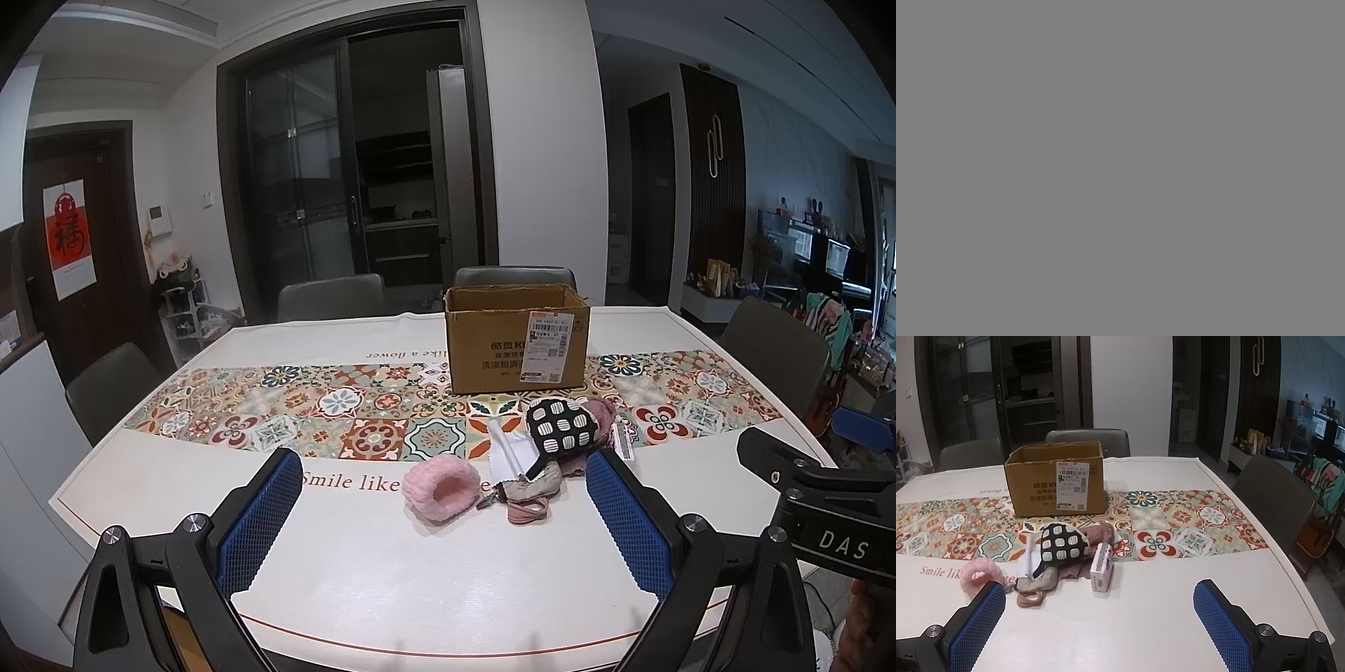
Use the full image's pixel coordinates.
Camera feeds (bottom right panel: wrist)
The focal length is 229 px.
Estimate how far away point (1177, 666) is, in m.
0.259
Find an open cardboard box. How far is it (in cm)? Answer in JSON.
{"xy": [1056, 489], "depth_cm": 53.1}
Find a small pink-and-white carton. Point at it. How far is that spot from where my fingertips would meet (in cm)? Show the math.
Where the fingertips would meet: at (1101, 577), depth ≈ 12.9 cm
Small pink-and-white carton: at (1101, 573), depth ≈ 35.5 cm
Ahead = object depth − fingertip depth = 35.5 − 12.9 = 22.6 cm
Right of the fingertips ≈ 0.1 cm
Down from the fingertips ≈ 5.6 cm
Distance = √(ahead² + right² + down²) = √(22.6² + 0.1² + 5.6²) = 23.3 cm
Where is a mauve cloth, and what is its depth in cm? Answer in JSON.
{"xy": [1101, 533], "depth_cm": 45.7}
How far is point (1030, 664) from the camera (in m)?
0.268
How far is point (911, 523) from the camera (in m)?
0.573
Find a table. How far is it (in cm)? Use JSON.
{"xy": [1133, 630], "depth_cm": 31.7}
